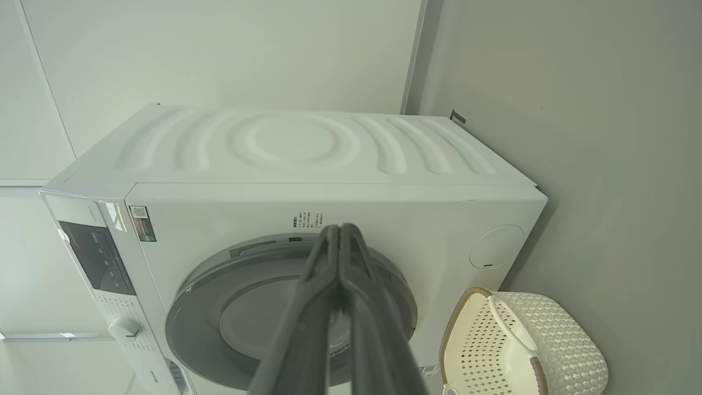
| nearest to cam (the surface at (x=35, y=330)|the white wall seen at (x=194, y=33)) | white wall seen at (x=194, y=33) |
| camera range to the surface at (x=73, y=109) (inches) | 30.6 |
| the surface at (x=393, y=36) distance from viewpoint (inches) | 35.1 |
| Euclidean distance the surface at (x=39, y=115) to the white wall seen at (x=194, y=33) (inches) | 18.5 |
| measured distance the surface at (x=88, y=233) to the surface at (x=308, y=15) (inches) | 28.5 |
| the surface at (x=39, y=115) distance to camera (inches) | 29.9 |
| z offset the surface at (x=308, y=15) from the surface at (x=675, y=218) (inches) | 17.2 |
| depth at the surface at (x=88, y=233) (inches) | 14.6 |
